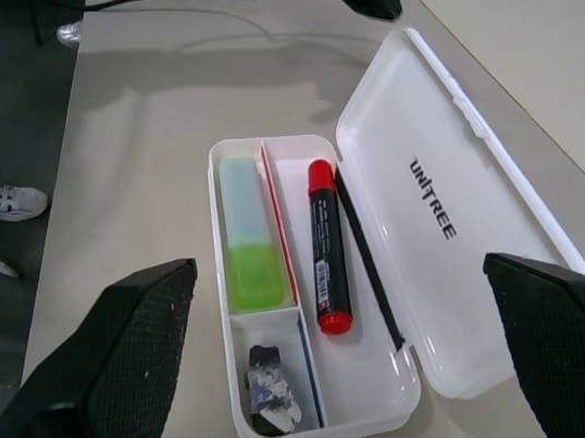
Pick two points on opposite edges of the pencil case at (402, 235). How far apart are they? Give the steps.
Actual size ≈ 16.0 cm
Edges: (225, 348), (515, 164)
Apparent size = √((515 − 225)² + (348 − 164)²) = 343 px
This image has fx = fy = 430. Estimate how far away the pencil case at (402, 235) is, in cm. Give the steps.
Distance = focal length × actual size / apparent size = 430 × 16.0 / 343 = 20.1 cm
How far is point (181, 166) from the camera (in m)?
0.306
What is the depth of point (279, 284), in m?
0.238
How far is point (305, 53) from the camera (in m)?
0.411
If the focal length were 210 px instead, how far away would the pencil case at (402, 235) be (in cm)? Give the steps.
Distance = focal length × actual size / apparent size = 210 × 16.0 / 343 = 9.8 cm
